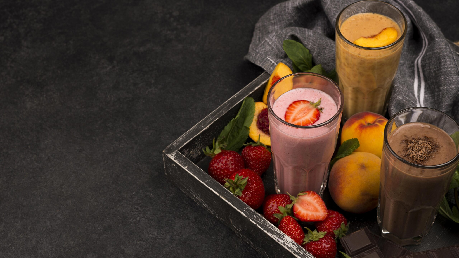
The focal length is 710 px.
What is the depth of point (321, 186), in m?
0.839
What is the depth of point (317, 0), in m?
1.010
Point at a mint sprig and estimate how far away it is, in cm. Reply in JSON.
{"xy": [234, 130], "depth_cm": 86.4}
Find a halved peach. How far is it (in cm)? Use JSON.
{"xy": [260, 125], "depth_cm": 88.6}
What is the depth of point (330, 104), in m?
0.768
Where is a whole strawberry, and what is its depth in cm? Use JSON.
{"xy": [223, 162], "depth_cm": 82.2}
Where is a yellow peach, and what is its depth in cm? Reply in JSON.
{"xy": [355, 182], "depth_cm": 79.0}
